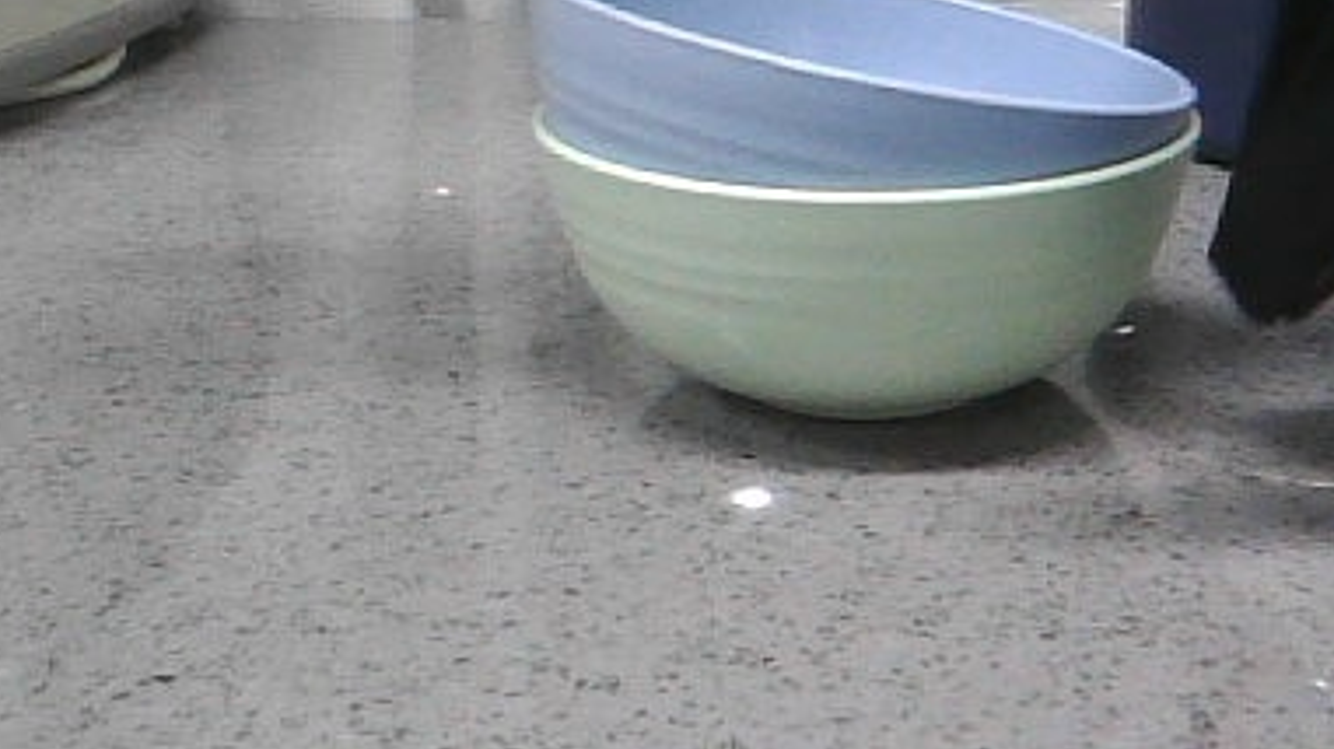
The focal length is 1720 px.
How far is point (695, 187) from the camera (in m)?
0.297
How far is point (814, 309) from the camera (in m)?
0.302
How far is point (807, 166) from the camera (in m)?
0.289
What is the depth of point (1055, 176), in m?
0.297
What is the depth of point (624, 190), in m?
0.305
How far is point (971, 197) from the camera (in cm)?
29.2
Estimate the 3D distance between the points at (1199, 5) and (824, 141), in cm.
25.8
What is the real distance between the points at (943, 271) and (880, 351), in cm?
2.0
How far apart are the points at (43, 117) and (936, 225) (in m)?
0.432
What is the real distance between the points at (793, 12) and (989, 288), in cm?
13.0
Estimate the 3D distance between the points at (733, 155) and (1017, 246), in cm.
5.1
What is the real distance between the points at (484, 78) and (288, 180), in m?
0.098
